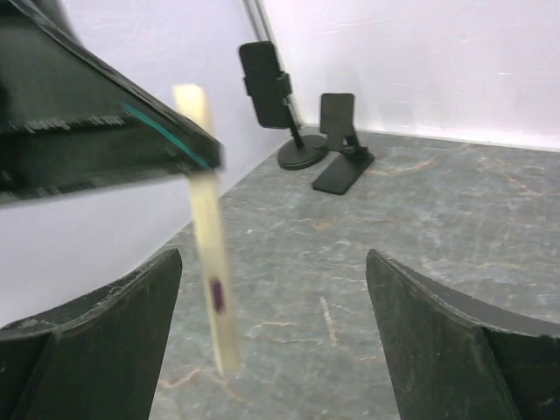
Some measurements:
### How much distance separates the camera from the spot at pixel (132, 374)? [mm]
Close to 100 mm.

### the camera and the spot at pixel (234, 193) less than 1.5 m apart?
Yes

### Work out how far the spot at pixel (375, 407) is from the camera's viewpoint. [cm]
I'd estimate 31.8 cm.

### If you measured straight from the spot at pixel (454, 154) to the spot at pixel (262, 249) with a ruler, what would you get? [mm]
About 349 mm, straight-line.

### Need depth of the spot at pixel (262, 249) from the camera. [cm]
The spot at pixel (262, 249) sits about 54.2 cm away.

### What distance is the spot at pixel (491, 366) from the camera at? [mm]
63 mm, roughly.

